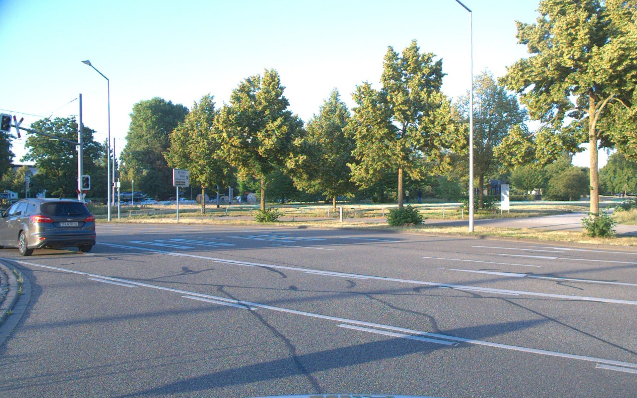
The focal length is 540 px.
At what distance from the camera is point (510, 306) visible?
7.59 m

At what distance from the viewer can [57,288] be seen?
29.1 ft

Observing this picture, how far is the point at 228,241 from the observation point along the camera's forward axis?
19419 mm

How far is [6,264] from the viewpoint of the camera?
12.2 metres

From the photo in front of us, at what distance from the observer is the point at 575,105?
895 inches

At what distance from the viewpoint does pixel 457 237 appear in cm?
2209

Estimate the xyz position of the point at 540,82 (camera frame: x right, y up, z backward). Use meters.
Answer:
(8.92, 4.45, -22.03)

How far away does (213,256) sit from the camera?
45.7 ft

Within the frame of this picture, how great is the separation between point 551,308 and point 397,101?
19.6 meters

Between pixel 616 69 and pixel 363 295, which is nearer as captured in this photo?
pixel 363 295

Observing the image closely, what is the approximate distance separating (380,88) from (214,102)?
23.5m

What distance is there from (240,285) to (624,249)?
1412 centimetres

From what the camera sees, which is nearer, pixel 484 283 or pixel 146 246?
pixel 484 283

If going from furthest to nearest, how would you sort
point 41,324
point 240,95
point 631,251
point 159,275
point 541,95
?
point 240,95
point 541,95
point 631,251
point 159,275
point 41,324

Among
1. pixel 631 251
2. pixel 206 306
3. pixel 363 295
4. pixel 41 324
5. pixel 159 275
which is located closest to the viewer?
pixel 41 324

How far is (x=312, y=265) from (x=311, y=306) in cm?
490

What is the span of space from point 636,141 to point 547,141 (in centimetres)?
407

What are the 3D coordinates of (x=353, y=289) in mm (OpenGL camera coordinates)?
(504, -1510, -9025)

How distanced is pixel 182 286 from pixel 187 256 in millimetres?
4992

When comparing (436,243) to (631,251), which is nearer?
(631,251)

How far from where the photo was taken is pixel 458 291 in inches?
353

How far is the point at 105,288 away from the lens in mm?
8973

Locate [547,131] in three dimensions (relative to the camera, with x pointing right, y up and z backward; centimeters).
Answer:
(922, 251, -2203)
